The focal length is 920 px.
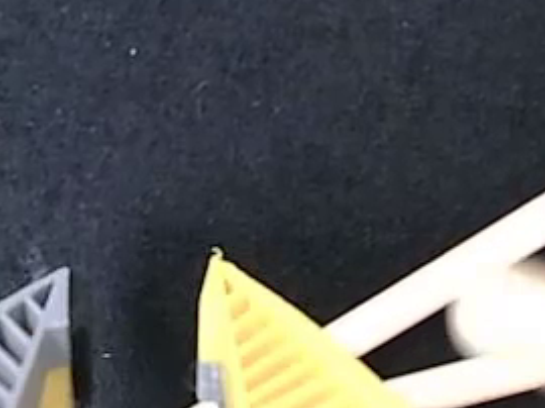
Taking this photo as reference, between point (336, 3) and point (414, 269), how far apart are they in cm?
3.9

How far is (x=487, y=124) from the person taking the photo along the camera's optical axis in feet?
0.433

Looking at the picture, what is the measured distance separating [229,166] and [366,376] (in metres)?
0.040

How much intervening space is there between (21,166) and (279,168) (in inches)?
1.51

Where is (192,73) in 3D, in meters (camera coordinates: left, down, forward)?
(0.011, -0.019, 0.132)

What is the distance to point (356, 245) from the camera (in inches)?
5.25

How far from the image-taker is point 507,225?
0.431 feet

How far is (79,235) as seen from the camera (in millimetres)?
134

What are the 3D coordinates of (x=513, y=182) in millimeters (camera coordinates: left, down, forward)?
(-32, -3, 132)

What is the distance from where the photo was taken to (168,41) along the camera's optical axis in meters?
0.132

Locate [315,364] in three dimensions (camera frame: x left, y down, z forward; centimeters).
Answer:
(-0.5, 1.8, 10.9)

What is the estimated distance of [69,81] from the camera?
0.133m

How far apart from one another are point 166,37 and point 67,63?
15mm

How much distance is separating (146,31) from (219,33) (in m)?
0.011

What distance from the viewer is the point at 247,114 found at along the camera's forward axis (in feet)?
0.435

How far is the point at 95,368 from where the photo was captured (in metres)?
0.135

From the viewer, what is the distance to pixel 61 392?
0.114 meters
